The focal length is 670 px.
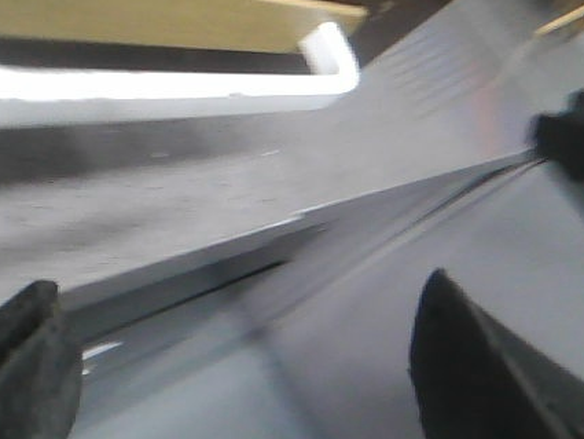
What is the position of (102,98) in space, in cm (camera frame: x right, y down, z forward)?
(-4.2, -2.7, 14.6)

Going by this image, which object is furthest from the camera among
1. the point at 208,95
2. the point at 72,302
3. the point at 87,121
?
the point at 72,302

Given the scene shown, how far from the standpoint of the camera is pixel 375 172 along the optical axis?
1.715 feet

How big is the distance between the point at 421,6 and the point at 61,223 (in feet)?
0.61

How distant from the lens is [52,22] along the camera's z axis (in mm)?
160

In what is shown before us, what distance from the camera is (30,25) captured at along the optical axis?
0.16 metres

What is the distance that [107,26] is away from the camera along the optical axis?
173 millimetres

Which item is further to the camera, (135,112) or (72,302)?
(72,302)

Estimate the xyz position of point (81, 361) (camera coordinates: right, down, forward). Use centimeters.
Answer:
(-3.6, 2.4, 11.4)

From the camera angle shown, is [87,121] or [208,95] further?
[208,95]

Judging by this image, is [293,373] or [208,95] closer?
[208,95]

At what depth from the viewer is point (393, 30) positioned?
11.69 inches

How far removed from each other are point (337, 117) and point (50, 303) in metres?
0.45

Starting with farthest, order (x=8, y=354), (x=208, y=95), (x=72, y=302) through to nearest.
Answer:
(x=72, y=302) → (x=208, y=95) → (x=8, y=354)

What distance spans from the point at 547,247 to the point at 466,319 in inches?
39.06

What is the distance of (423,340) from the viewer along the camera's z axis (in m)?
0.12

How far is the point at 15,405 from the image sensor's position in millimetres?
90

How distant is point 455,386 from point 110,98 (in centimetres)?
9.4

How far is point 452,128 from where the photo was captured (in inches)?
26.36

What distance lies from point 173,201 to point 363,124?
0.24 metres

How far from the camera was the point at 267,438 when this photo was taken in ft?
4.43

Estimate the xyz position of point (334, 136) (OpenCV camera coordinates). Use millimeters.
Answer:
(32, -63, 511)

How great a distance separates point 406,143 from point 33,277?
0.38 meters
